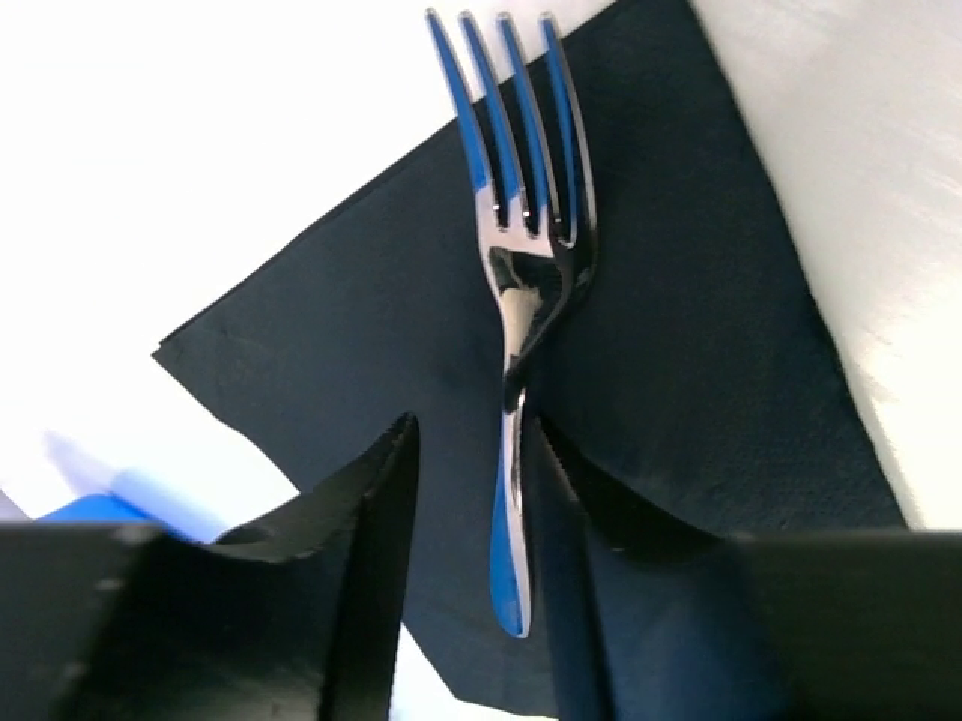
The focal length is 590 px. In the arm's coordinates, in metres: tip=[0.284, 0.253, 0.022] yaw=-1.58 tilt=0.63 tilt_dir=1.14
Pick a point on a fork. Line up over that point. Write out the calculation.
Fork: pixel (519, 286)
Going straight down, the gripper lands at: (492, 409)
Error right in the picture ~ 0.009 m
Error up in the picture ~ 0.042 m
Picture right, in the arm's axes = (cos(yaw), sin(yaw)) = (cos(-1.58), sin(-1.58)) = (-0.009, -1.000)
Picture up, in the arm's axes = (-sin(yaw), cos(yaw)) = (1.000, -0.009)
Move = error right * picture right + error up * picture up = 0.009 * (-0.009, -1.000) + 0.042 * (1.000, -0.009) = (0.042, -0.009) m
Target = tip + move = (0.284, 0.253) + (0.042, -0.009) = (0.326, 0.244) m
Length of the move = sqrt(0.042**2 + (-0.009)**2) = 0.043 m
Already lined up (within 0.02 m)? 0.043 >= 0.02, so no
